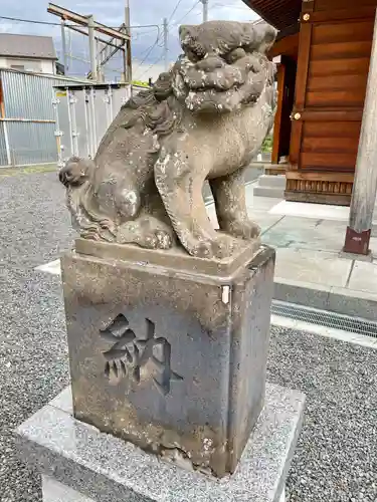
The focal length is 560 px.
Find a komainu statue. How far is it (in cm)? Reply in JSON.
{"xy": [182, 148], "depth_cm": 161.2}
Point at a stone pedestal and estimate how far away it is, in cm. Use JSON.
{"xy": [169, 348], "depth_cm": 170.4}
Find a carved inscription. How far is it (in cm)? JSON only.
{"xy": [138, 354], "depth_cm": 175.3}
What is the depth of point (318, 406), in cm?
249.6
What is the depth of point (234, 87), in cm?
152.8
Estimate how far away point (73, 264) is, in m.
1.763
